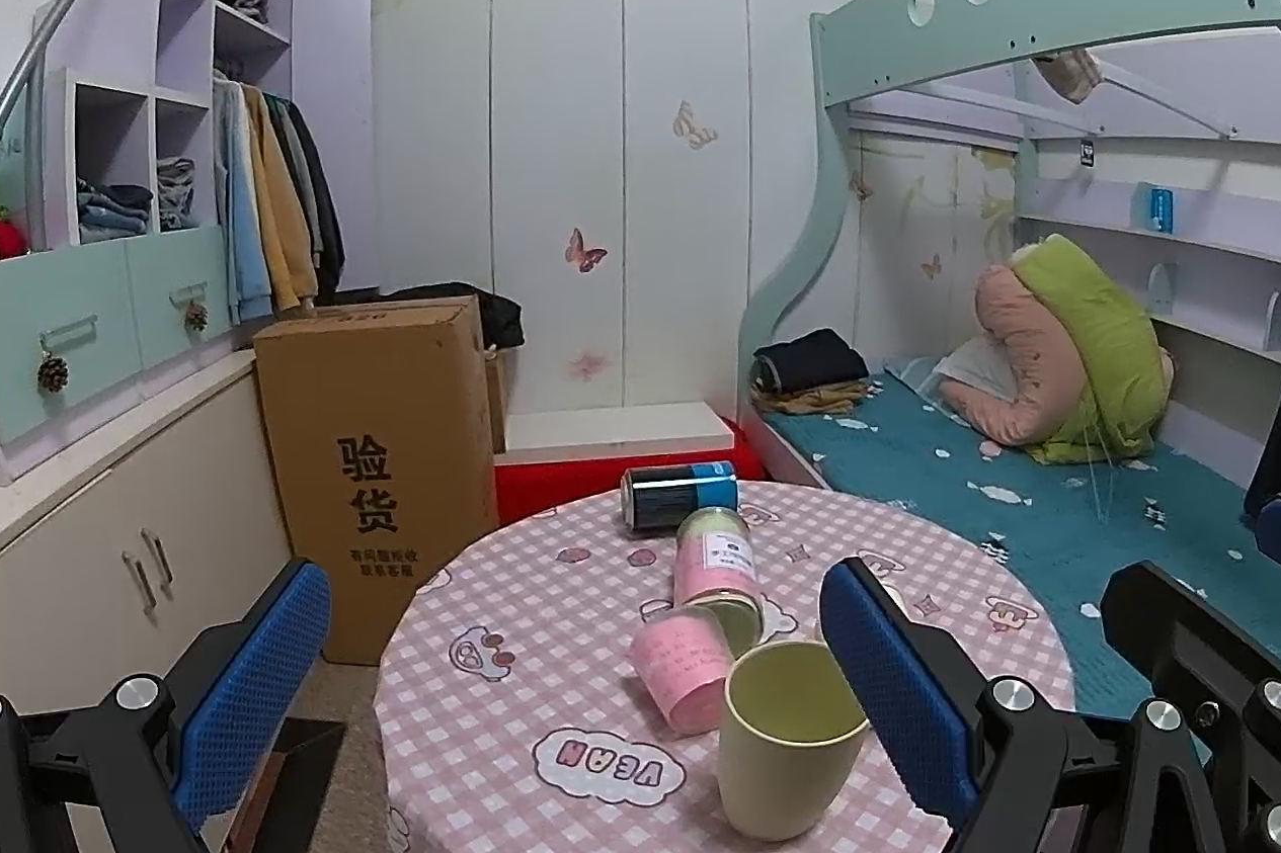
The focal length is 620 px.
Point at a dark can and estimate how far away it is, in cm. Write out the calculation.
Position in the image: (655, 496)
Endpoints: (622, 503), (737, 493)
Apparent size = √((737 − 622)² + (503 − 493)²) = 115 px
Physical size ≈ 11.6 cm
Distance from the camera = focal length × physical size / apparent size = 620 × 11.6 / 115 = 62.5 cm
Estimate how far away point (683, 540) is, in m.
0.505
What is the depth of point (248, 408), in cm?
114.7
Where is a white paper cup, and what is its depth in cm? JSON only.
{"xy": [790, 724], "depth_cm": 30.2}
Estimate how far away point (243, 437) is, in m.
1.116
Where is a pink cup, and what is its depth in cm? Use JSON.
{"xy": [677, 656], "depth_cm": 36.9}
